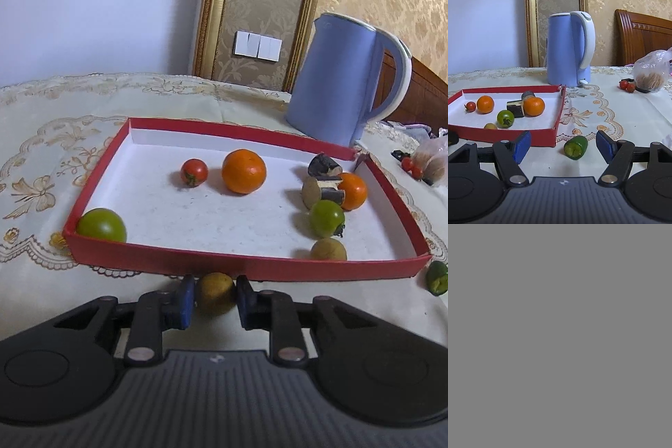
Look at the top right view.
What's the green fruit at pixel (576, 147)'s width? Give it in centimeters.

4.0 centimeters

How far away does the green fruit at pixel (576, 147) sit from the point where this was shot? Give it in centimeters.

20.7 centimeters

